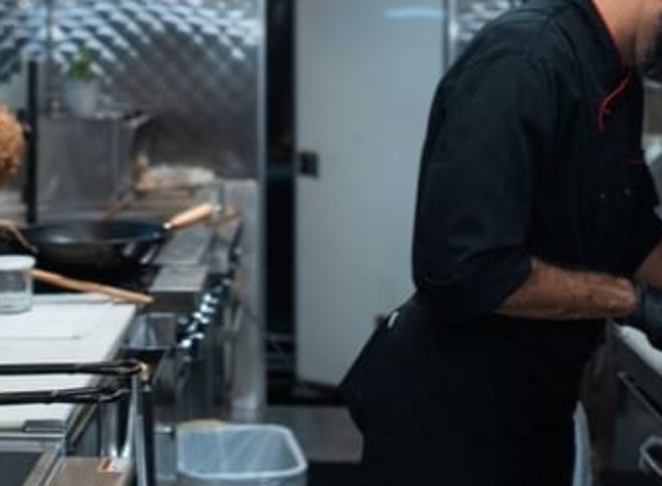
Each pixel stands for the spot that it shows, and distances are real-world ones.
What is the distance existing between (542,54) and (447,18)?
2.98m

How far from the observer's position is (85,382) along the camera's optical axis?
5.96 ft

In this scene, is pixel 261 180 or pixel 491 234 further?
pixel 261 180

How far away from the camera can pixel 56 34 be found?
4.50m

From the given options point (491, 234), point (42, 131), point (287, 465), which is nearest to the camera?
point (491, 234)

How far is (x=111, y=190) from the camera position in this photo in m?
3.88

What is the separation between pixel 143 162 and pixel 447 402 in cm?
285

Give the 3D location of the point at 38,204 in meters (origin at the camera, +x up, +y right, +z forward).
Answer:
(0.13, -0.96, 3.71)

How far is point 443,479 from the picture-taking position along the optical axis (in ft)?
5.96

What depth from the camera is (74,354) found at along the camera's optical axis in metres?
1.93

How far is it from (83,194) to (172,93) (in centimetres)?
87

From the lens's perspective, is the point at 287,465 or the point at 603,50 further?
the point at 287,465

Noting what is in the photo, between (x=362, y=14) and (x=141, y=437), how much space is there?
3082 millimetres

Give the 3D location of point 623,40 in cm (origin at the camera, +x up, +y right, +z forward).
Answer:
(32, 46, 180)

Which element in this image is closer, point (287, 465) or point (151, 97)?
point (287, 465)

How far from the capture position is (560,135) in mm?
1704

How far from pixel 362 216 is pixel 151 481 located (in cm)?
277

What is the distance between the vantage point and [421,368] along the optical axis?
5.99 feet

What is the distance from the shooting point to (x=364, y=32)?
4.67m

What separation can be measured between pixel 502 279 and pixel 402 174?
3147 millimetres

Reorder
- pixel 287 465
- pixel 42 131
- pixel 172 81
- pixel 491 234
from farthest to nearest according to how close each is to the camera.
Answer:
pixel 172 81 > pixel 42 131 > pixel 287 465 > pixel 491 234

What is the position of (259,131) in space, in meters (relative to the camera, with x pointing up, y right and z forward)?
(0.45, -0.29, 4.56)

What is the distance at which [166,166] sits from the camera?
4.57 meters
